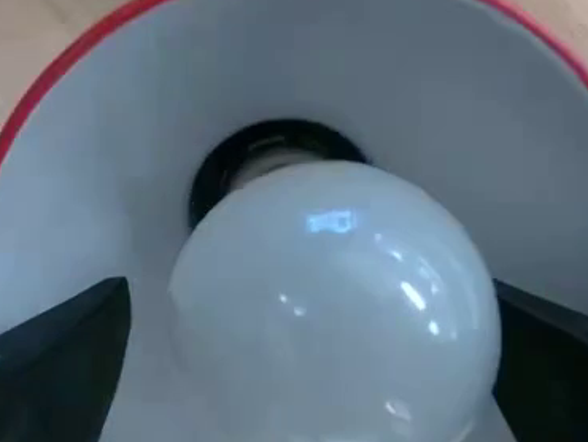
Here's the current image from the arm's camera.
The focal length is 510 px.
L/R offset to the lightbulb: 3 millimeters right
